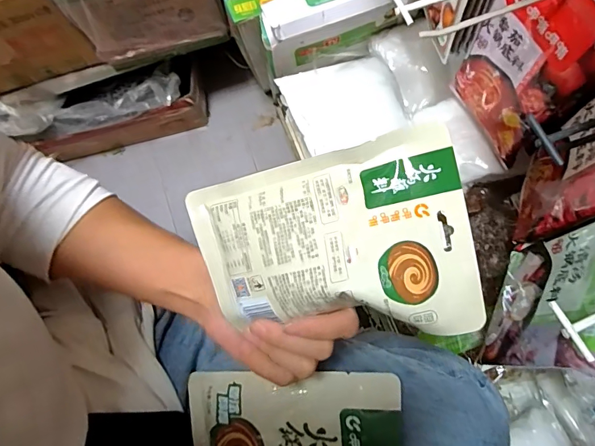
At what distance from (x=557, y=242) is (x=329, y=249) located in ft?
0.945

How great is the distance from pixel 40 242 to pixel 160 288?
0.302ft

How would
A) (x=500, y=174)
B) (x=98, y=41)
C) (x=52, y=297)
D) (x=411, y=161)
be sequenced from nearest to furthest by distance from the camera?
(x=411, y=161) < (x=52, y=297) < (x=500, y=174) < (x=98, y=41)

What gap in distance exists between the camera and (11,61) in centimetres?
76.2

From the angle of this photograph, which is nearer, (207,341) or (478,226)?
(207,341)

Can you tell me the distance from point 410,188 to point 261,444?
0.814 feet

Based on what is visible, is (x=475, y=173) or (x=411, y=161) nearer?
(x=411, y=161)

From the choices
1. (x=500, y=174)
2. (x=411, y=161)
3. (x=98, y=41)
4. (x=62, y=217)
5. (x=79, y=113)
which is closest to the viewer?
(x=411, y=161)

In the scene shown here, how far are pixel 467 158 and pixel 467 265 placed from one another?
15.62 inches

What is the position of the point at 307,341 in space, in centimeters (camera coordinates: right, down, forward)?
(0.8, 8.0, 28.3)

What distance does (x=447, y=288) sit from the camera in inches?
9.50

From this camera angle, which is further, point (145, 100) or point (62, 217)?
point (145, 100)

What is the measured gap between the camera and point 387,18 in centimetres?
69.3

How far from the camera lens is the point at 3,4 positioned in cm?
67.9

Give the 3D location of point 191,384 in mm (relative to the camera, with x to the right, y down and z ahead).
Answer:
(-88, 139, 369)

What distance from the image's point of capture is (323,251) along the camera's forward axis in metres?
0.261

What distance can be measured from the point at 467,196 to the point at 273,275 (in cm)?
43.3

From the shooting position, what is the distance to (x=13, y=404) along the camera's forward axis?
0.845 ft

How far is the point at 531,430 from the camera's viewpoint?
51.0cm

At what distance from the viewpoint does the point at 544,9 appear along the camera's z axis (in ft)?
1.292

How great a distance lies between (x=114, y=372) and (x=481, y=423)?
0.299 meters

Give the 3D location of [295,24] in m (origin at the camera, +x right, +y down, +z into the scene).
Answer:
(0.002, -0.285, 0.628)

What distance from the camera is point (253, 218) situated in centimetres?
28.1
